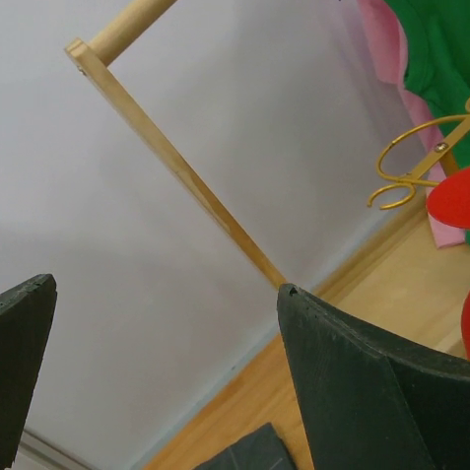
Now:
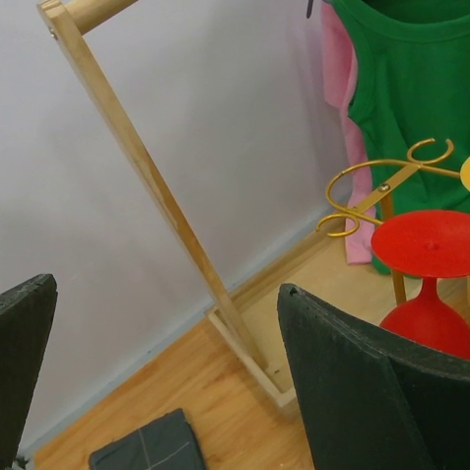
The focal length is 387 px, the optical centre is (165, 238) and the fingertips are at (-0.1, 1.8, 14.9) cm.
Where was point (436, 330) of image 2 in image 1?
out of view
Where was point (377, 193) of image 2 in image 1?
[434, 154]
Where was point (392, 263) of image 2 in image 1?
[454, 223]
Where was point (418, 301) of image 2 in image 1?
out of view
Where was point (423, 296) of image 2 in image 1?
out of view
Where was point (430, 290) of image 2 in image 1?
out of view
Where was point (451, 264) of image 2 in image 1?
out of view
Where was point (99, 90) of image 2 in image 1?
[129, 111]
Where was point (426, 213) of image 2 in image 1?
out of view
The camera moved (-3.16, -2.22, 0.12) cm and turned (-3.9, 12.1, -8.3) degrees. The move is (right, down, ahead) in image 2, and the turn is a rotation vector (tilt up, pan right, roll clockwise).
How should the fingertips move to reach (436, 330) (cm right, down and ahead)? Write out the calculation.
Match in image 1: out of view, so can't triangulate
Estimated depth ≈ 28.1 cm
Right of the camera ≈ 20.0 cm
Down from the camera ≈ 6.8 cm
Offset = (right, down, depth) − fingertips = (20.0, 6.8, 28.1) − (-0.1, 1.8, 14.9) = (20.1, 5.0, 13.2) cm
Would the fingertips close on that exact spot? no
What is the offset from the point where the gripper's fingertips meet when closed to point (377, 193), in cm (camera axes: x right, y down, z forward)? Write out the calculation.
Match in image 1: (434, 154)
Lens distortion: small
Corrected for the turn = (434, 154) rotated by (3.9, -12.1, 8.3) degrees = (339, 168)
Parallax in x = 339 − 377 = -38 px
Pixels from centre = 339 − 165 = 174 px
Depth = (focal length × move right − pixels from centre × move ahead) ÷ parallax = (387 × (-3.16) − 174 × 0.12) ÷ (-38) = (-1222.92 − 20.88) ÷ (-38) = -1243.8 ÷ (-38) = 32.7 cm
Right of the camera ≈ 18.2 cm
Down from the camera ≈ -3.9 cm
Offset = (right, down, depth) − fingertips = (18.2, -3.9, 32.7) − (-0.1, 1.8, 14.9) = (18.3, -5.7, 17.8) cm
Would the fingertips close on that exact spot? no
